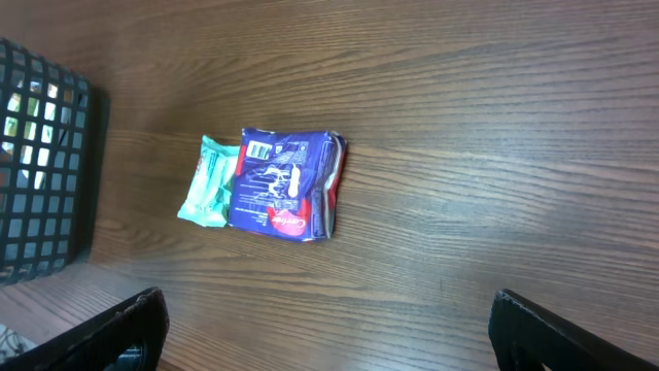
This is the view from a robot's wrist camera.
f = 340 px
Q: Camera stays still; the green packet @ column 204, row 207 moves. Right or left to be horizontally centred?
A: right
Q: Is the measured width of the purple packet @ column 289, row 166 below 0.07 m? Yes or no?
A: no
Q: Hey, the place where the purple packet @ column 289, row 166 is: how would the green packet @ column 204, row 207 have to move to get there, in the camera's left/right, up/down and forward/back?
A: 0.13 m to the right / 0.05 m up / 0.08 m back
